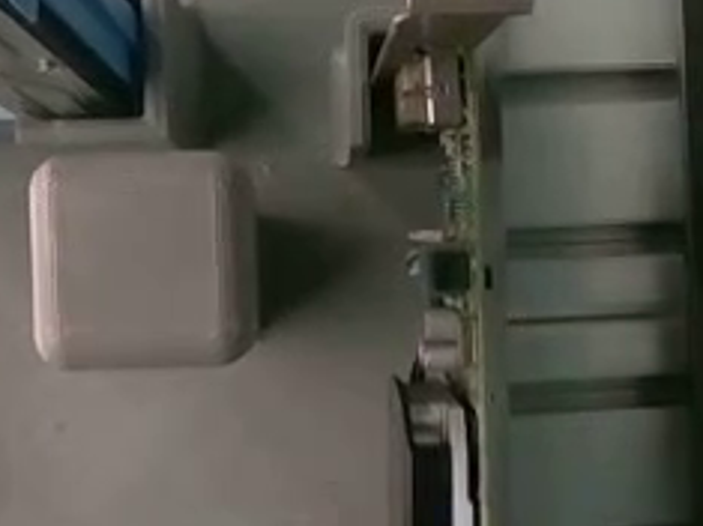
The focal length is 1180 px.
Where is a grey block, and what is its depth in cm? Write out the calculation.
Location: (142, 237)
Endpoints: (34, 260), (255, 260)
Span in the image = 255 − 34 = 221 px
True span ≈ 2.9 cm
Distance = focal length × true span ÷ span in the image = 1180 × 2.9 ÷ 221 = 15.5 cm
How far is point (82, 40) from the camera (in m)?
0.216
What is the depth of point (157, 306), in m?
0.157
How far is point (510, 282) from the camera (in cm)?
30.4
